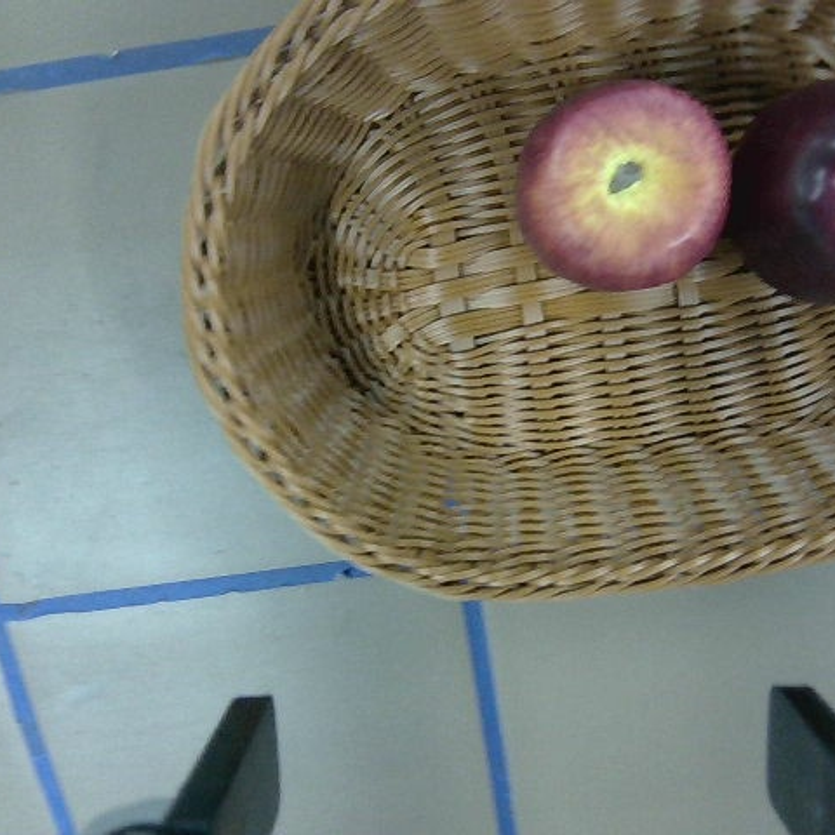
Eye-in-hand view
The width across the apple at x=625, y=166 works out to 0.071m.
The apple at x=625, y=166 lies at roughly 0.267m from the camera.
